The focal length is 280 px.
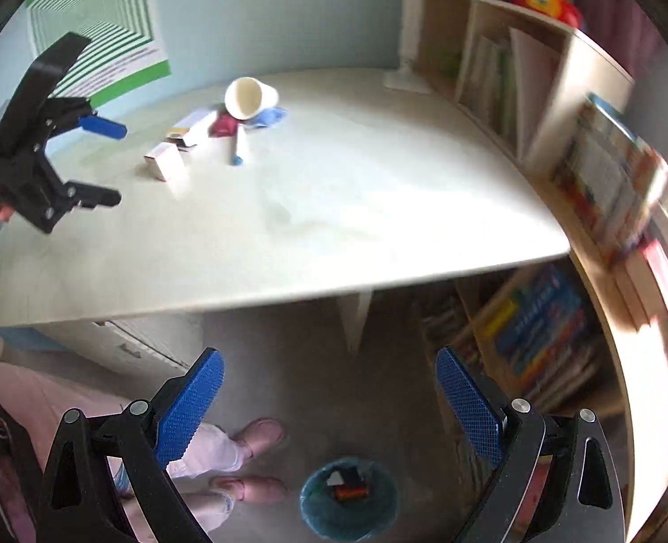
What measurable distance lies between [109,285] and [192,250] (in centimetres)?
11.9

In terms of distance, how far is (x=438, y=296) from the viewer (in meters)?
0.826

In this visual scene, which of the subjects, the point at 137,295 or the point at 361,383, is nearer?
the point at 137,295

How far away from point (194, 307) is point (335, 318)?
0.798 m

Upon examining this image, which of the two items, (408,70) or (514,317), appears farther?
(408,70)

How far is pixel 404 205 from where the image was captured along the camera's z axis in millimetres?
293

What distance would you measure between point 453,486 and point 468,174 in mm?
950

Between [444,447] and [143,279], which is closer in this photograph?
[143,279]

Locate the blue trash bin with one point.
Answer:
[348, 497]

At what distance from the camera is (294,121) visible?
408 millimetres

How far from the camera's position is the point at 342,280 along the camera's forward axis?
0.242 metres

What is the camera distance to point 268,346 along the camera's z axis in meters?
0.943

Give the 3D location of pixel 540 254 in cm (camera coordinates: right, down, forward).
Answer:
(24.8, -2.1, 26.0)

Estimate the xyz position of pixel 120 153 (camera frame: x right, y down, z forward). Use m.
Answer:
(-0.449, -0.251, 0.406)

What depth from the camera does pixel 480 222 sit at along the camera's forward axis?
28.2cm

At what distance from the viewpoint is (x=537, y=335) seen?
0.443m

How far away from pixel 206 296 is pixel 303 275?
9.3cm

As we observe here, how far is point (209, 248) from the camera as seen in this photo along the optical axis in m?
0.262

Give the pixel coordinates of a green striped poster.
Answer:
[102,42]
